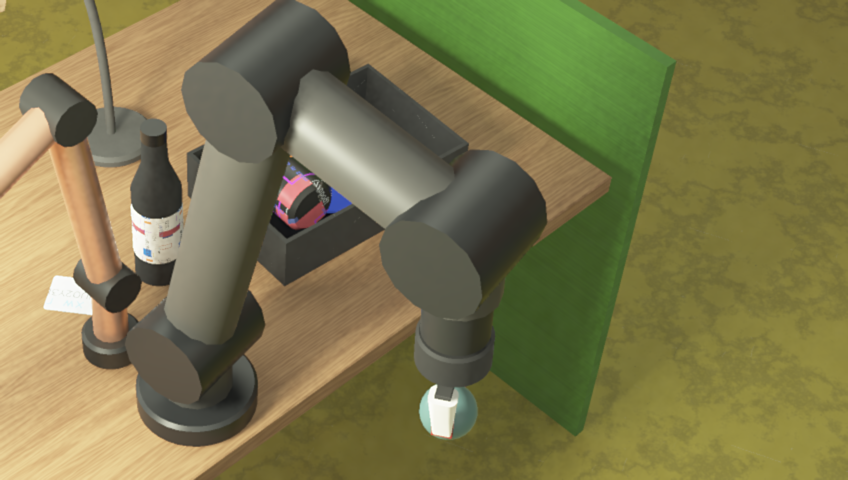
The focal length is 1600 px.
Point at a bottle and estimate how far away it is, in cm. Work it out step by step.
Position in the image: (156, 207)
Edges: (131, 203), (182, 200)
Size in the image = √((182 − 131)² + (203 − 200)²) = 51 px
Actual size ≈ 6.0 cm
Depth = focal length × actual size ÷ size in the image = 1600 × 6.0 ÷ 51 = 188.2 cm
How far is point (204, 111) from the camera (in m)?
1.411
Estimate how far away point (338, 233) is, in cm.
197.4
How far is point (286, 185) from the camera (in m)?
1.947
